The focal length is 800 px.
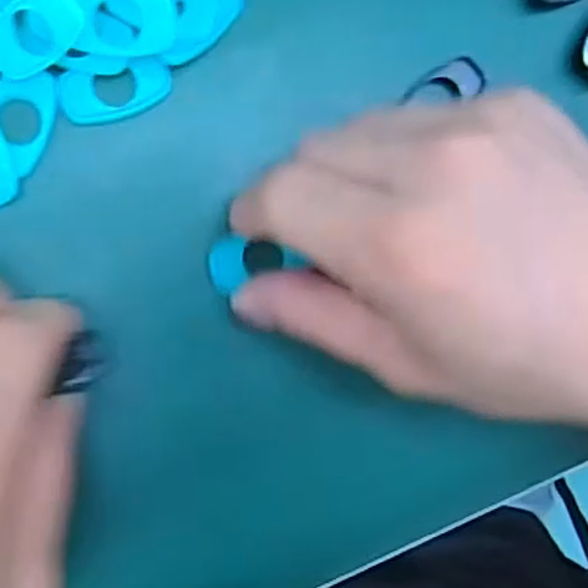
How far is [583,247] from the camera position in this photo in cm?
19.6

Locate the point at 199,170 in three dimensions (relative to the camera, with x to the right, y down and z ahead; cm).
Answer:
(-3.1, -4.1, 26.4)

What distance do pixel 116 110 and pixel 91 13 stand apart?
0.029 m

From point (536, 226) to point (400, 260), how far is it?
0.035 meters

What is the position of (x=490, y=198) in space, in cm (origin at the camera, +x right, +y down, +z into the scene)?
(4.4, -2.2, 18.6)

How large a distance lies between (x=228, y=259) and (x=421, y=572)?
0.217m

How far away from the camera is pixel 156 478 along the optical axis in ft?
0.893

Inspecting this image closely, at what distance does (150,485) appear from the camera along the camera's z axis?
10.68 inches

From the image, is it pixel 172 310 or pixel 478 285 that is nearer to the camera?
pixel 478 285

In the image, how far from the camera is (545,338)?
18.9cm

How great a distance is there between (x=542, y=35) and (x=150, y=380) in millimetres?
173

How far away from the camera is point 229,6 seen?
24.1 centimetres

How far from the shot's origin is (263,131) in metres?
0.261

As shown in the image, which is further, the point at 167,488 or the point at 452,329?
the point at 167,488

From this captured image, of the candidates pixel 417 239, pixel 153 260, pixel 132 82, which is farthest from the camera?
pixel 153 260

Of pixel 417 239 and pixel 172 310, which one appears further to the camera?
pixel 172 310

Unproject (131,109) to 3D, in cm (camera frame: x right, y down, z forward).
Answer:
(-5.0, -5.6, 24.1)

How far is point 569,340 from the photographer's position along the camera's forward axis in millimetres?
191

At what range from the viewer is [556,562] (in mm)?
394

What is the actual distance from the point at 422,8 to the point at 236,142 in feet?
0.239

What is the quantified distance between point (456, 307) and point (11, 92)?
0.143 metres

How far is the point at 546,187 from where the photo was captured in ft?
0.633

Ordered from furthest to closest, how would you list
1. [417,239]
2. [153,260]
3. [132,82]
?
[153,260] → [132,82] → [417,239]
